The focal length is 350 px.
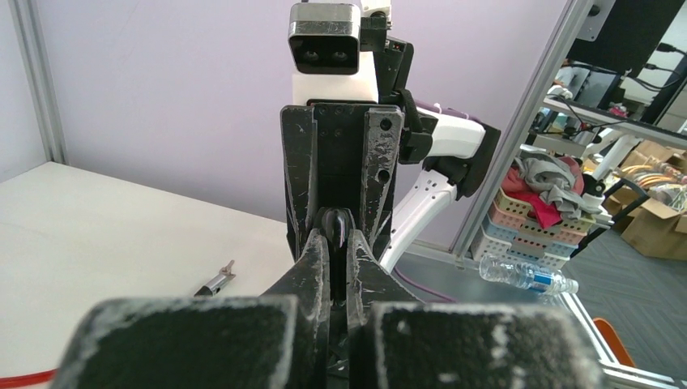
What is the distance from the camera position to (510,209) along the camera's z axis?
75.7cm

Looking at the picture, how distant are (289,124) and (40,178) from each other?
2.751 feet

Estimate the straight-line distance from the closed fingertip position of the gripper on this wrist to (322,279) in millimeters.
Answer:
57

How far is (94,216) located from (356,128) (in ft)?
2.30

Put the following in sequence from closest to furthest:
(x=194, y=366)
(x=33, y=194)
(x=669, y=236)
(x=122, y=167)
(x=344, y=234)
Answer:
1. (x=194, y=366)
2. (x=344, y=234)
3. (x=33, y=194)
4. (x=122, y=167)
5. (x=669, y=236)

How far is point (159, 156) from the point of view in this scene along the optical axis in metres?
0.84

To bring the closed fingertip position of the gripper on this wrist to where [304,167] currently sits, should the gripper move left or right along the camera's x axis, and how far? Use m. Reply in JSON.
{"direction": "left", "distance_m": 0.024}

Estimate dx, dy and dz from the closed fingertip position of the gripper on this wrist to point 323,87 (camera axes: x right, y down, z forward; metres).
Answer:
(-0.012, -0.089, 0.081)

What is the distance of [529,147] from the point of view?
0.82 meters

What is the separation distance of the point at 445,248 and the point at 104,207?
77.6 centimetres

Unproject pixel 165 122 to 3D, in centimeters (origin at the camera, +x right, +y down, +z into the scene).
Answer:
(-41.4, -16.7, 79.6)

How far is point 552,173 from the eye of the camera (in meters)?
0.74

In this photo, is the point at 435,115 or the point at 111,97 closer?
the point at 435,115

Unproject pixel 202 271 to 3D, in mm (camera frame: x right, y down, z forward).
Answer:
(-264, 141, 638)

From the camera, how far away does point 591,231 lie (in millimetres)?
1398

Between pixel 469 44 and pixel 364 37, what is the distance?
527 millimetres

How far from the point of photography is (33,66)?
738mm

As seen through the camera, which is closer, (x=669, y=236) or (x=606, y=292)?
(x=606, y=292)

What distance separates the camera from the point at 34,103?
77.2 cm

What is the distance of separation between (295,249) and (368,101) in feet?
0.35

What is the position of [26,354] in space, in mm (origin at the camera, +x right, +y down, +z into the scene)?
(-418, 208, 453)

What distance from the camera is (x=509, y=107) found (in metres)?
0.70

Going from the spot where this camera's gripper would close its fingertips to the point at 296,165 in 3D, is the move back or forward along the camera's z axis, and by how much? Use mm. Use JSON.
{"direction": "forward", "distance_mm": 69}

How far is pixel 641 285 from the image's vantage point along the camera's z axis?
7.871 feet

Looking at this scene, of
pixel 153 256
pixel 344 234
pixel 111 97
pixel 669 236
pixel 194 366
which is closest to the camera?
pixel 194 366

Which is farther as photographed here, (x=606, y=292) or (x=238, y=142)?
(x=606, y=292)

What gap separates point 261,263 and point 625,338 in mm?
2201
